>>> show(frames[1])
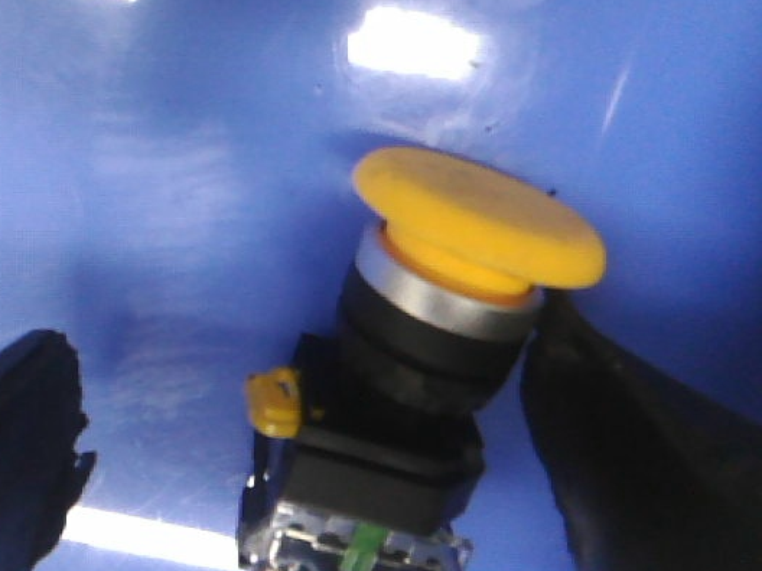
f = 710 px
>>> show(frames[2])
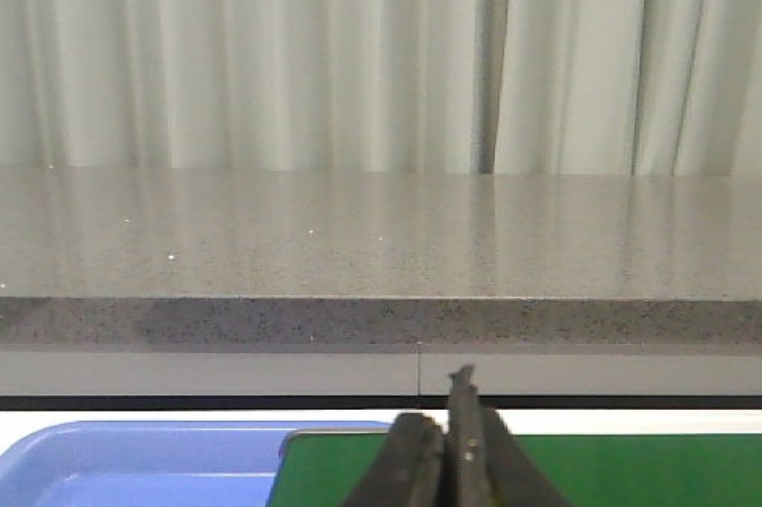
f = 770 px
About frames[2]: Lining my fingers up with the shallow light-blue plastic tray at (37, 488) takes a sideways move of 24.2cm left.
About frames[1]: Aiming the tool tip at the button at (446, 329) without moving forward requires 2.1cm right and 2.1cm up.
